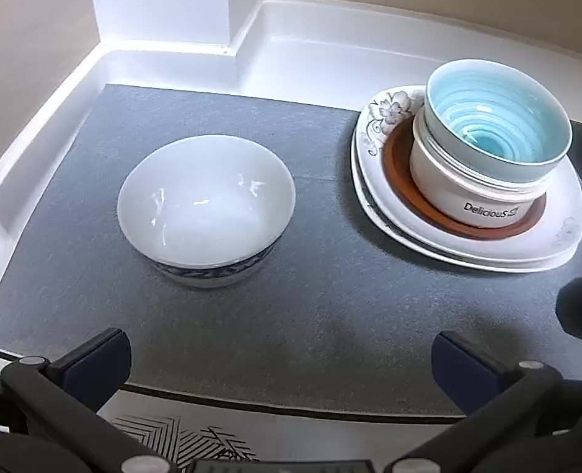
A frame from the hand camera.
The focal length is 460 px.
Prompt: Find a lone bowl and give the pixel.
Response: x=206, y=215

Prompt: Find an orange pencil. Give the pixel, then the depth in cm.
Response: Orange pencil not found.

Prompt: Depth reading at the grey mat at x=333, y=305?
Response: Roughly 31.7 centimetres.

